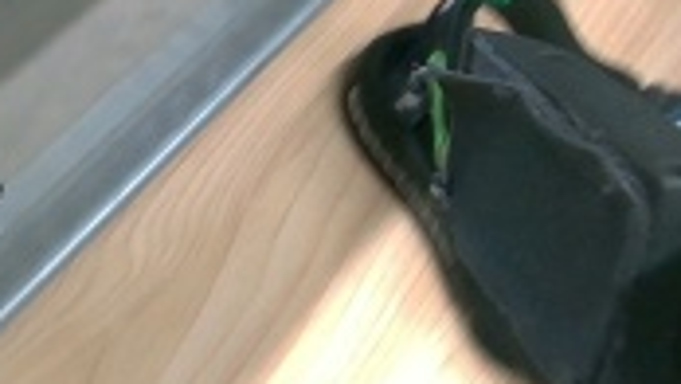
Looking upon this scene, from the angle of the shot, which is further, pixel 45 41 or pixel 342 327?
pixel 45 41

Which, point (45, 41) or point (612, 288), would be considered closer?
point (612, 288)

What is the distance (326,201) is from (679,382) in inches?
10.99

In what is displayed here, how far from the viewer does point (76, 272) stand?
326 millimetres

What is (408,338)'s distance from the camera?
0.348m

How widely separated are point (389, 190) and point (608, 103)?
28.0cm

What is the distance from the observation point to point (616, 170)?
8.5cm

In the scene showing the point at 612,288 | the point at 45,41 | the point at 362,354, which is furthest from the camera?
the point at 45,41

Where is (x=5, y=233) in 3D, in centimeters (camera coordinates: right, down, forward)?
(-13.3, 1.7, 32.4)

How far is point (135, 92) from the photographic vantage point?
366 millimetres

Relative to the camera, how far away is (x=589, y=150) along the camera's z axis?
8.8 cm

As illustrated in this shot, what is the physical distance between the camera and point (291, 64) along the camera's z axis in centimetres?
39.2

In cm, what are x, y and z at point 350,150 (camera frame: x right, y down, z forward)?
(0.3, -1.8, 37.9)

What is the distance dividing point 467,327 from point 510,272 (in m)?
0.259

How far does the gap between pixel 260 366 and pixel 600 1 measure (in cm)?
25.6

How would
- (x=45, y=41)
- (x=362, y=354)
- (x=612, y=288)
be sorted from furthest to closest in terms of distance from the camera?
(x=45, y=41) → (x=362, y=354) → (x=612, y=288)

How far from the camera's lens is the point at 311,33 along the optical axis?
403 millimetres

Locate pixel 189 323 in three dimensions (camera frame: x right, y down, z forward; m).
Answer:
(-0.059, 0.051, 0.329)

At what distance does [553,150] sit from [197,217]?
26.8 cm

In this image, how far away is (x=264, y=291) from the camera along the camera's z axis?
0.341 m

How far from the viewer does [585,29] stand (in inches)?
17.34

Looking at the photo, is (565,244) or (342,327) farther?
(342,327)
